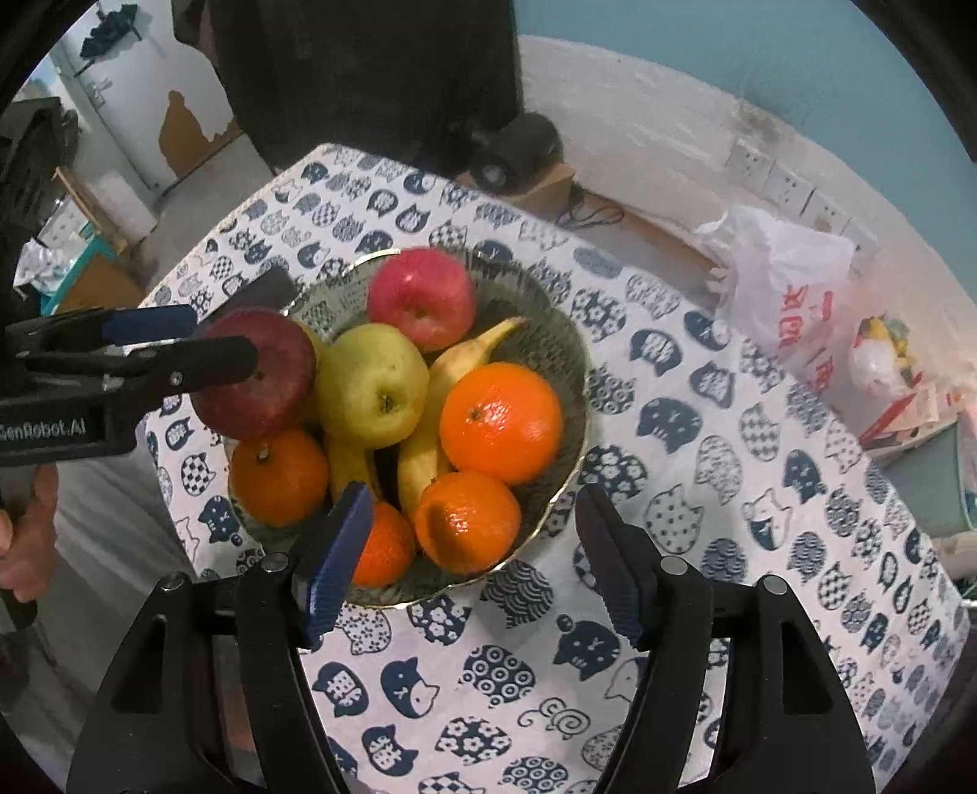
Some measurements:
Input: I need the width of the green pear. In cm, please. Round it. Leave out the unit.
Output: 6
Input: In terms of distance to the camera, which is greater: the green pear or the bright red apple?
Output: bright red apple
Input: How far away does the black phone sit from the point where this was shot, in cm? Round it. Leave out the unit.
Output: 33
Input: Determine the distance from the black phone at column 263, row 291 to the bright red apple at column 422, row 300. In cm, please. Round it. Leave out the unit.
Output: 22
